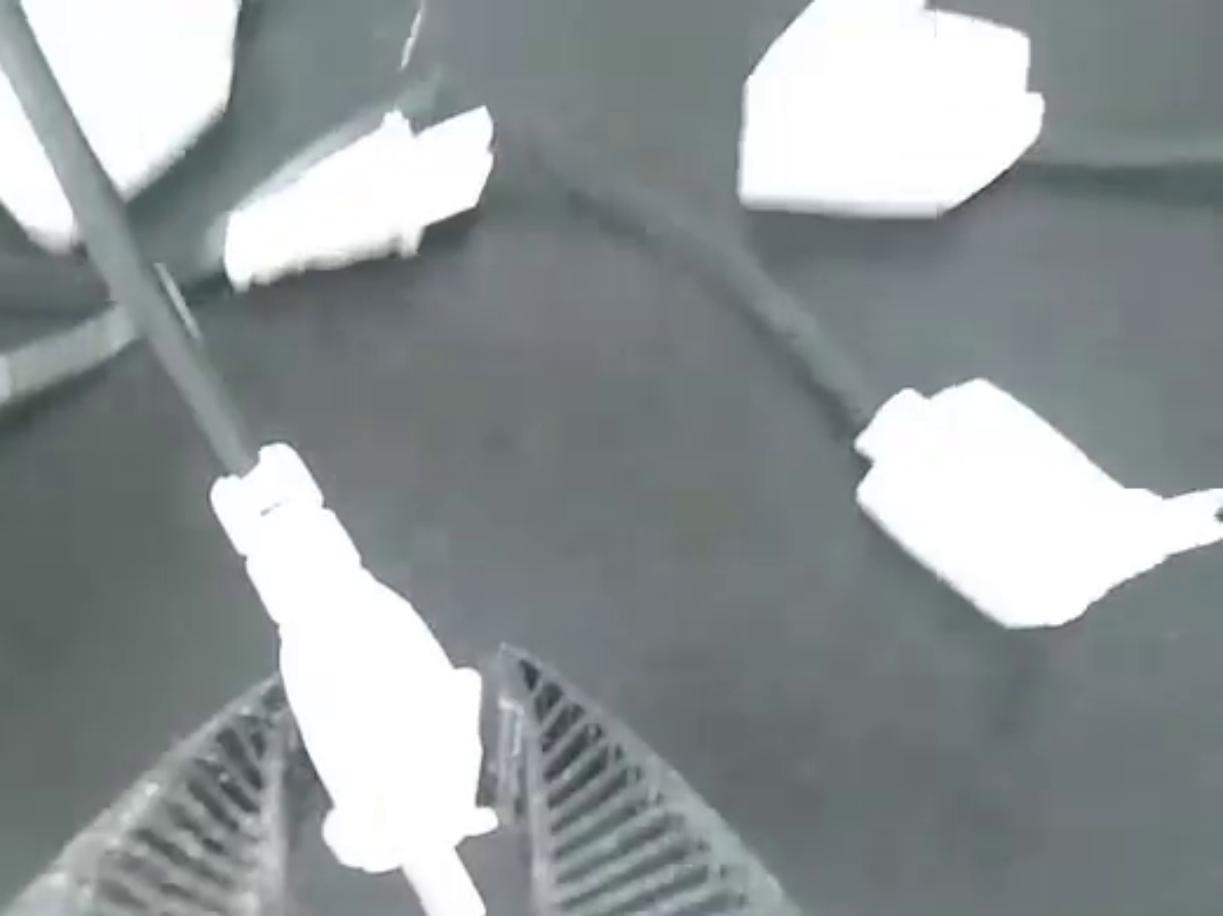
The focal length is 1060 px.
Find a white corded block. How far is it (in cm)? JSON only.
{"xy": [890, 106], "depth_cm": 21.9}
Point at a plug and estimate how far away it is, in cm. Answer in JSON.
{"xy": [383, 705], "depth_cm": 11.7}
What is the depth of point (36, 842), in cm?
21.2
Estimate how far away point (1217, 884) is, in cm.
24.5
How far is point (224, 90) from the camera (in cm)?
21.4
